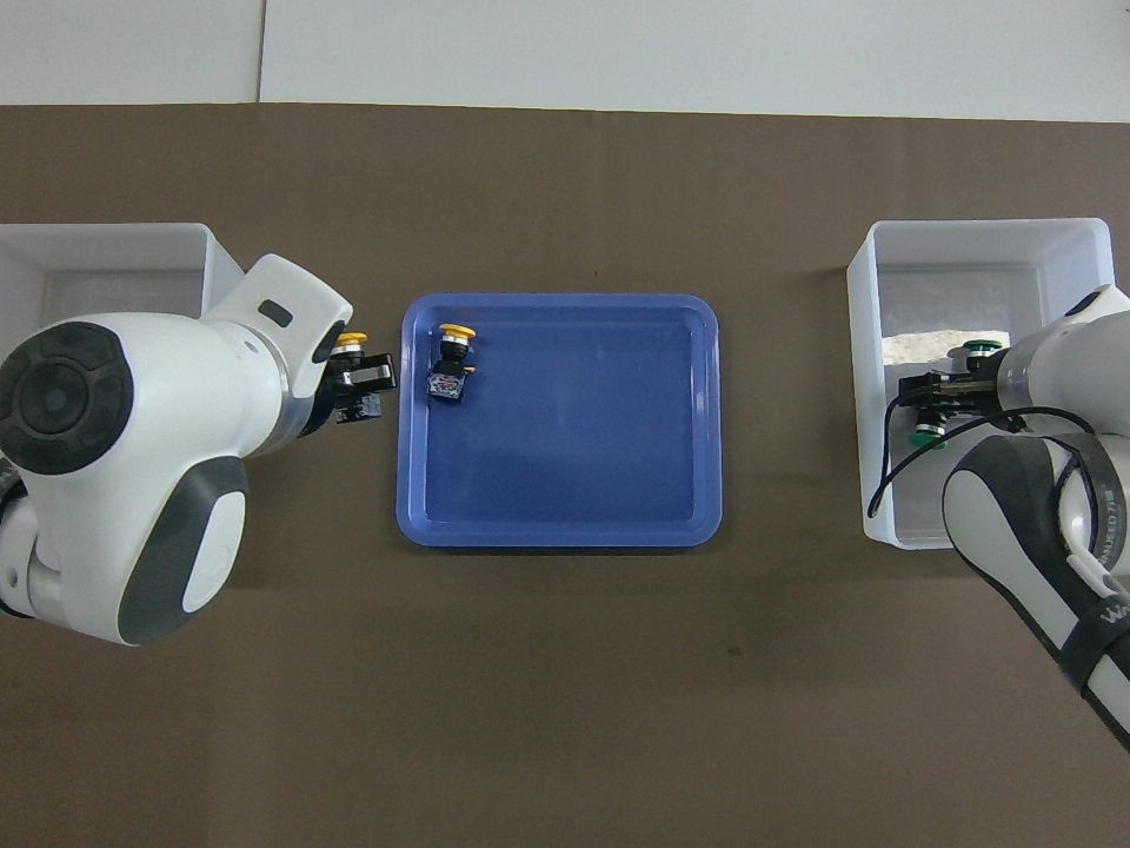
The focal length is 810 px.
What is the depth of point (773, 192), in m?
0.924
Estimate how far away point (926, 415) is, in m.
0.866
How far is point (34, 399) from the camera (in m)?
0.367
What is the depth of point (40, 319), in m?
0.884
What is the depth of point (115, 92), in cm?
93.3
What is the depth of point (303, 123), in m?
0.924
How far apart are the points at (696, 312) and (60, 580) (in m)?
0.640
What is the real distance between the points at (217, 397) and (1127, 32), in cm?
108.3
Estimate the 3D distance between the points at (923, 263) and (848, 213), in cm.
10.1
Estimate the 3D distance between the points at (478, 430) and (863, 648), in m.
0.472
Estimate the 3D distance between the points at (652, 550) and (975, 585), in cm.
34.6
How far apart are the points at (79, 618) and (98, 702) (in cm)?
50.9
